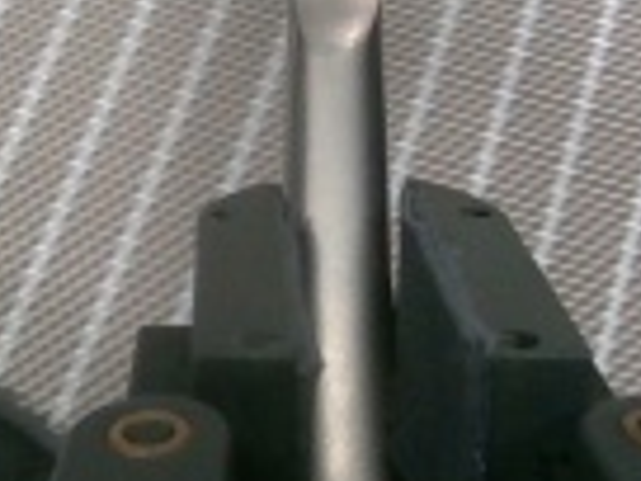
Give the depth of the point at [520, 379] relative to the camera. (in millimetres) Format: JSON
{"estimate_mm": 76}
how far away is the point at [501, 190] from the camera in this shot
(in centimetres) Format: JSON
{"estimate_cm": 16.8}
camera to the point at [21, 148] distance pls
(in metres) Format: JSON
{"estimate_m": 0.170}
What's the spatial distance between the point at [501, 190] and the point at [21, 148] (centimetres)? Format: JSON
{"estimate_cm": 8.0}
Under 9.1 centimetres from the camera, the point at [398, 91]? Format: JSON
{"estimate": false}
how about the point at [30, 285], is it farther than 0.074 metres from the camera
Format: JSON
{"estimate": true}
